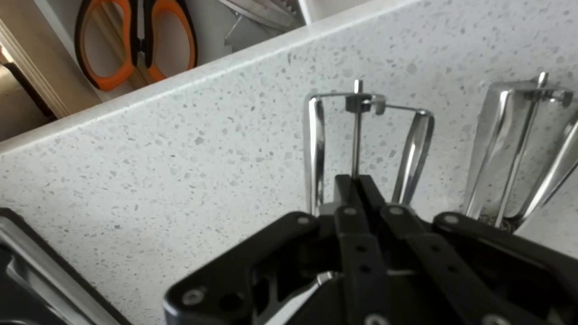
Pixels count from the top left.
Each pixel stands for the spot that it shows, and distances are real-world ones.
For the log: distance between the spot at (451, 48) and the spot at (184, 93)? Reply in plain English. A string stretched from the spot at (451, 48) to the spot at (184, 93) would measure 13.6 centimeters.
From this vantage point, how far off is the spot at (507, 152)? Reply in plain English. The z-distance from the camera to the spot at (507, 152) is 18.7 centimeters.
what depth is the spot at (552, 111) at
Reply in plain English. From the look of it, the spot at (552, 111) is 18.3 centimeters from the camera.
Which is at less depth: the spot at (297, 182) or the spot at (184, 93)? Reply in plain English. From the camera's viewpoint, the closer of the spot at (297, 182) and the spot at (184, 93) is the spot at (184, 93).
